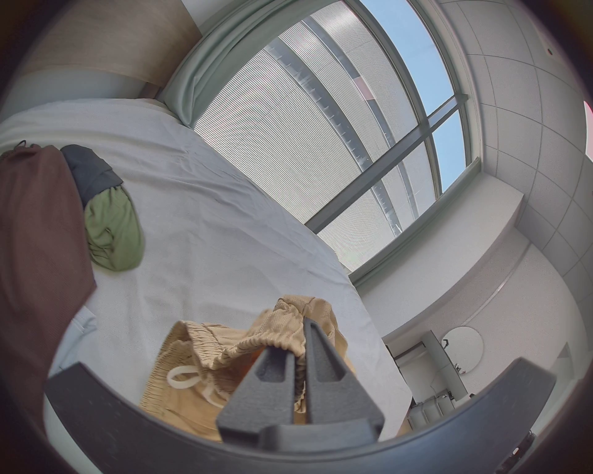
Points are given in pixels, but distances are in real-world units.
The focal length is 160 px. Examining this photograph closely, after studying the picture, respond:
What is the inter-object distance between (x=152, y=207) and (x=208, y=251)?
0.527 ft

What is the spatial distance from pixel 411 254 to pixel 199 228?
2185 millimetres

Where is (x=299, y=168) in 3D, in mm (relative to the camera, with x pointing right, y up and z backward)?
(29, 558, -1226)

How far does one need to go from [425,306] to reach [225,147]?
7.873ft

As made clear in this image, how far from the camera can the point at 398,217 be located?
169.4 centimetres

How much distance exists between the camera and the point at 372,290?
185.1 centimetres

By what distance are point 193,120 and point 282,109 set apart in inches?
23.12

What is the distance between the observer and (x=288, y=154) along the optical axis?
3.711 feet

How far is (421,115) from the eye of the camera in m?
1.066

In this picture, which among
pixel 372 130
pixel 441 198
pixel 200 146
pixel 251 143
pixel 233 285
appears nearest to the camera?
pixel 233 285

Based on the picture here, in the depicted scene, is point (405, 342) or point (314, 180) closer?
point (314, 180)

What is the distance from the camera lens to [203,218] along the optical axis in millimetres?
394

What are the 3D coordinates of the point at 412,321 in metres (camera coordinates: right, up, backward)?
(1.393, -0.994, -1.506)

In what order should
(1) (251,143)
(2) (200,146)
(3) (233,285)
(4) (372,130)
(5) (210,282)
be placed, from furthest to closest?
(4) (372,130), (1) (251,143), (2) (200,146), (3) (233,285), (5) (210,282)

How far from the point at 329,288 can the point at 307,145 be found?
3.375ft

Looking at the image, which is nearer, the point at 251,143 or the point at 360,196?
the point at 251,143

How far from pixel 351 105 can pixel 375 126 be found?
11.81 inches

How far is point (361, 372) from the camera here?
43.3 cm

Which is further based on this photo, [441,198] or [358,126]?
[441,198]

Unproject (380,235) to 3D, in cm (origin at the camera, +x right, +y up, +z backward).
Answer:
(100.4, 2.8, -177.9)

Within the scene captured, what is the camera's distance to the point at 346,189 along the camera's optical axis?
1.443 metres

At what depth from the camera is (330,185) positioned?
1.410 metres

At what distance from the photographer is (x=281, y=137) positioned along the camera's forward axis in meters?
1.036
